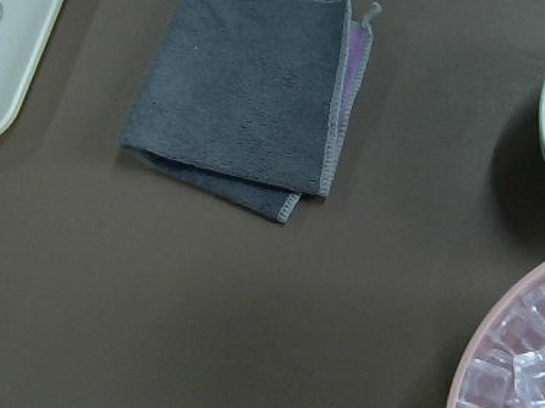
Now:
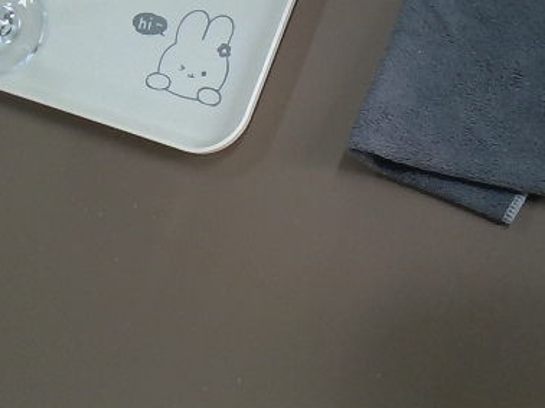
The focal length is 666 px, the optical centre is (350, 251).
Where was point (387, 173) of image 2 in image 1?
[163, 171]
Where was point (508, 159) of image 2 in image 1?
[281, 158]
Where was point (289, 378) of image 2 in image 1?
[60, 383]
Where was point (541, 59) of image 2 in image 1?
[314, 61]
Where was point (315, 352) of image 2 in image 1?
[88, 355]
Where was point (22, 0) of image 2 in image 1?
out of view
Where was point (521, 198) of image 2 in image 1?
[294, 197]
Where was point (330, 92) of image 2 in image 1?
[106, 86]
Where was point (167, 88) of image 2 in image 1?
out of view
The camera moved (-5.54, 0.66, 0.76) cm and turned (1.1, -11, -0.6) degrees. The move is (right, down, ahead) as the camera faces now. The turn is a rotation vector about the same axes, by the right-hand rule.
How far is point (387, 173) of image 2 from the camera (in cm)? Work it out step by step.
In image 1: (163, 171)
Lens distortion: small
Without the rotation = (163, 171) rotated by (-1.1, 11, 0.6) degrees = (296, 185)
Shift in x = 296 - 387 = -91 px
Pixels from centre = 296 - 350 = -54 px
Depth = (focal length * move right - pixels from centre * move ahead) / shift = (666 * (-5.54) - (-54) * 0.76) / (-91) = (-3689.64 - (-41.04)) / (-91) = -3648.6 / (-91) = 40.1 cm
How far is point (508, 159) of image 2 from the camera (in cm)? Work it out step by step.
In image 1: (281, 158)
Lens distortion: small
Without the rotation = (281, 158) rotated by (-1.1, 11, 0.6) degrees = (410, 171)
Shift in x = 410 - 508 = -98 px
Pixels from centre = 410 - 350 = 60 px
Depth = (focal length * move right - pixels from centre * move ahead) / shift = (666 * (-5.54) - 60 * 0.76) / (-98) = (-3689.64 - 45.6) / (-98) = -3735.24 / (-98) = 38.1 cm
